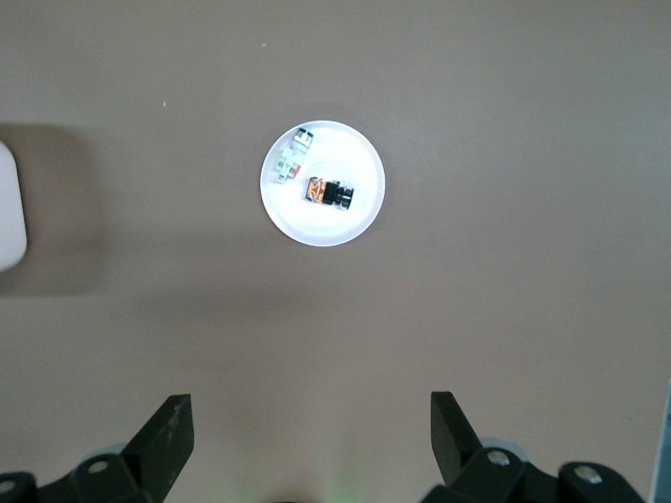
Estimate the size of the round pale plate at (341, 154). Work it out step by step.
Actual size ≈ 18.4 cm
Edges: (322, 121), (322, 245)
Size in pixels = 245 − 121 = 124 px
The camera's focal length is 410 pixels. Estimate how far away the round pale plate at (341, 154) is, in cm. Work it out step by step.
Distance = focal length × actual size / size in pixels = 410 × 18.4 / 124 = 60.8 cm
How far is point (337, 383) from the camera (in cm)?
67.2
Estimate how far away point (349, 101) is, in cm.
59.6
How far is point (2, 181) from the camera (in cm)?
54.7
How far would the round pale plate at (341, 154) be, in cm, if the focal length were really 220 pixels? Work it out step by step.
Distance = focal length × actual size / size in pixels = 220 × 18.4 / 124 = 32.6 cm
